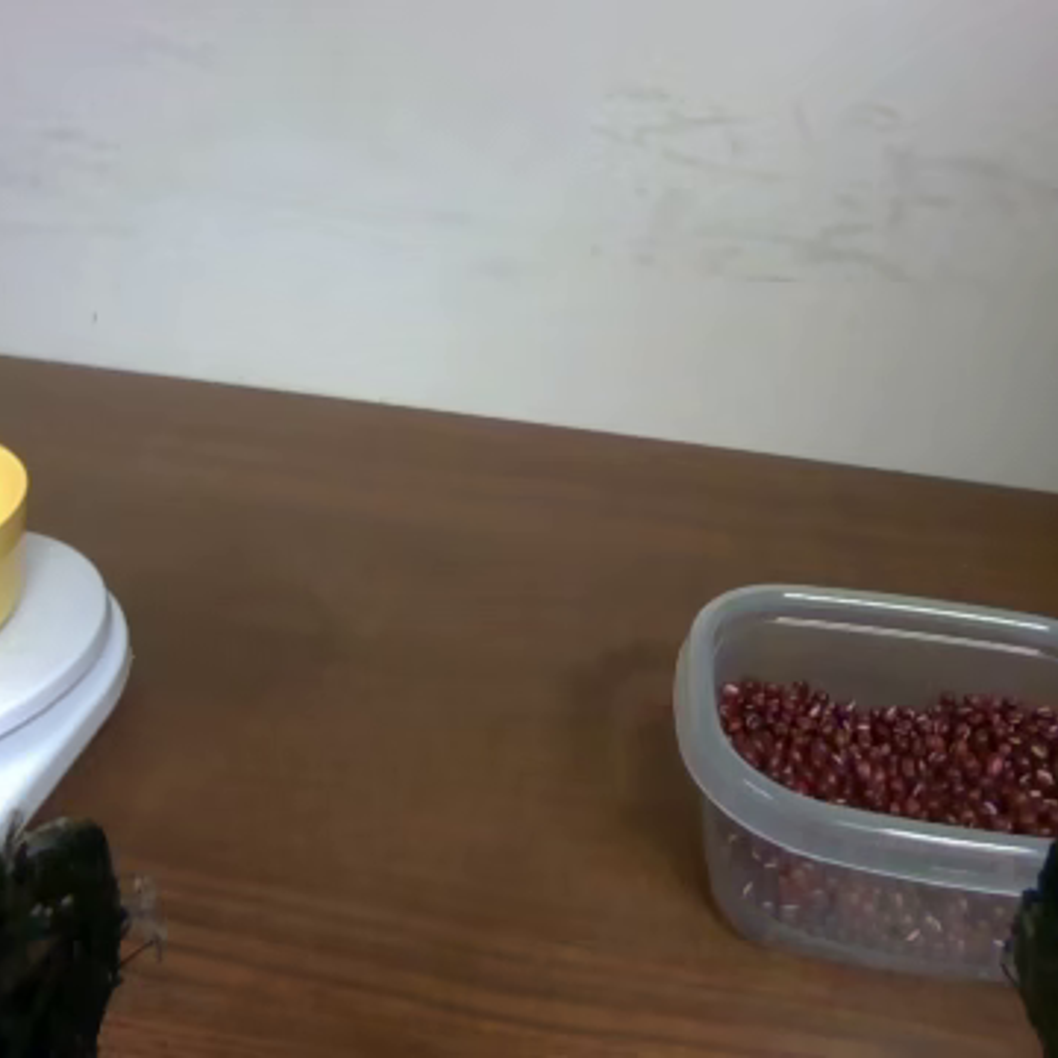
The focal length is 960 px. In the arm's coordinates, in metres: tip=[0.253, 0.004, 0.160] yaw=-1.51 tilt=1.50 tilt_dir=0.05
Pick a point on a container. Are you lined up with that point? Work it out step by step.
Container: pixel (856, 886)
Where the gripper would land if lowered straight down: below the picture
Error right in the picture ≈ 0.086 m
Error up in the picture ≈ 0.115 m
Picture right, in the arm's axes = (cos(yaw), sin(yaw)) = (cos(-1.51), sin(-1.51)) = (0.061, -0.998)
Picture up, in the arm's axes = (-sin(yaw), cos(yaw)) = (0.998, 0.061)
Move = error right · picture right + error up · picture up = 0.086 · (0.061, -0.998) + 0.115 · (0.998, 0.061) = (0.120, -0.079) m
Target = tip + move = (0.253, 0.004) + (0.120, -0.079) = (0.373, -0.075) m
Length of the move = √(0.120² + (-0.079)²) = 0.144 m
Lined up (within 0.02 m)? 0.144 ≥ 0.02, so no
